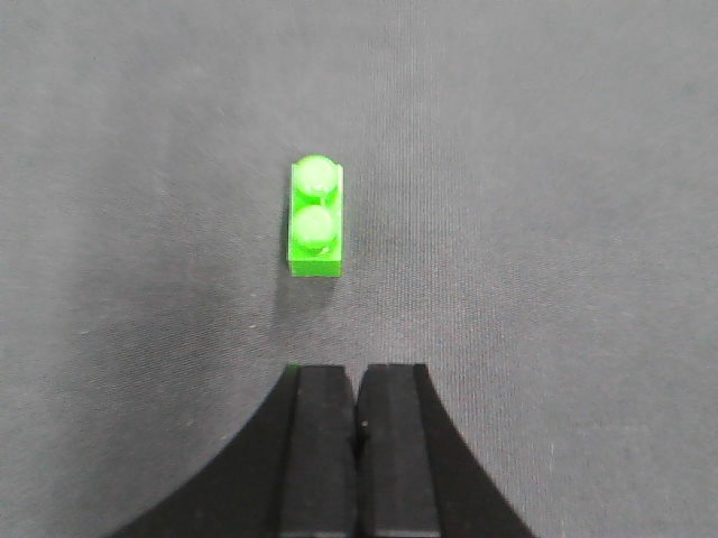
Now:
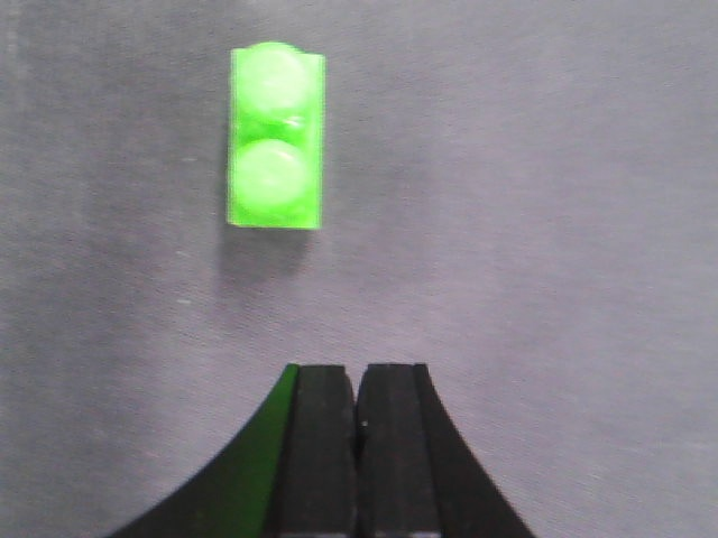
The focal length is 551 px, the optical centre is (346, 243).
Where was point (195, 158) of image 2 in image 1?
[263, 236]
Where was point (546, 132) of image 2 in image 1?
[487, 216]
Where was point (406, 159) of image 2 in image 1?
[397, 232]
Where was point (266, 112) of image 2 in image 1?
[310, 196]
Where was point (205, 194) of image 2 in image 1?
[269, 258]
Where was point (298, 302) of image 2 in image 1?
[329, 325]
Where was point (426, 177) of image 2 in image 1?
[411, 243]
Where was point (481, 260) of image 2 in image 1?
[452, 295]
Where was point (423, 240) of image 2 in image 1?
[411, 282]
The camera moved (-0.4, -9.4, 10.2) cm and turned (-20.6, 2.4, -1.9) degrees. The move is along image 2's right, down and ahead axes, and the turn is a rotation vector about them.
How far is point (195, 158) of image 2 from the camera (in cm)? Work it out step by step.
In image 1: (263, 236)
Lens distortion: small
Without the rotation = (263, 236) rotated by (20.6, -2.4, 1.9) degrees = (236, 23)
Shift in y = 23 - 158 = -135 px
Pixels from centre = 23 - 243 = -220 px
Depth = (focal length · move down - pixels from centre · move ahead) / shift = (551 · (-9.4) - (-220) · 10.2) / (-135) = (-5179.4 - (-2244)) / (-135) = -2935.4 / (-135) = 21.7 cm
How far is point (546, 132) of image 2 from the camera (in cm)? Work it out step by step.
In image 1: (487, 216)
Lens distortion: small
Without the rotation = (487, 216) rotated by (20.6, -2.4, 1.9) degrees = (478, 11)
Shift in y = 11 - 132 = -121 px
Pixels from centre = 11 - 243 = -232 px
Depth = (focal length · move down - pixels from centre · move ahead) / shift = (551 · (-9.4) - (-232) · 10.2) / (-121) = (-5179.4 - (-2366.4)) / (-121) = -2813 / (-121) = 23.2 cm
